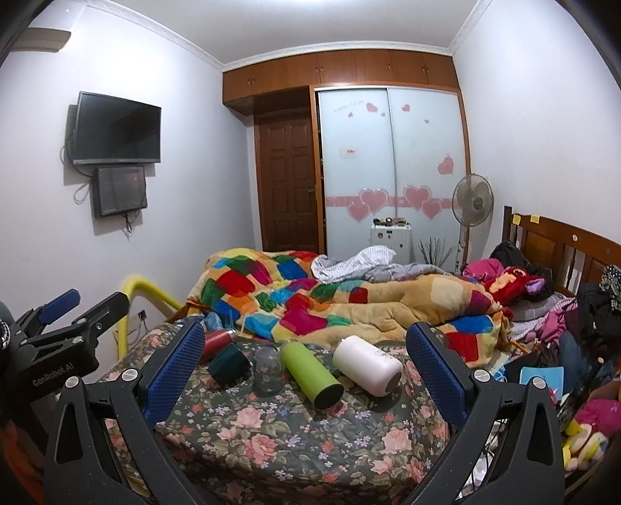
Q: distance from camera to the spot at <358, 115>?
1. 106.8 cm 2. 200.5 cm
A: 2.
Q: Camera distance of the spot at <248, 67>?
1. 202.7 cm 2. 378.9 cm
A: 1.
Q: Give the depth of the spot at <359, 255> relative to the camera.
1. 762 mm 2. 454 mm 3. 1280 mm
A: 3.
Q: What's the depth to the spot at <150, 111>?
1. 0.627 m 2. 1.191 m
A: 2.
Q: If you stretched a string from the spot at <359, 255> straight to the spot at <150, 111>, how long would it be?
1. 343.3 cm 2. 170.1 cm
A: 2.
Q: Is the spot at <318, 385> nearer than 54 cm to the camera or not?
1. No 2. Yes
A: 2.
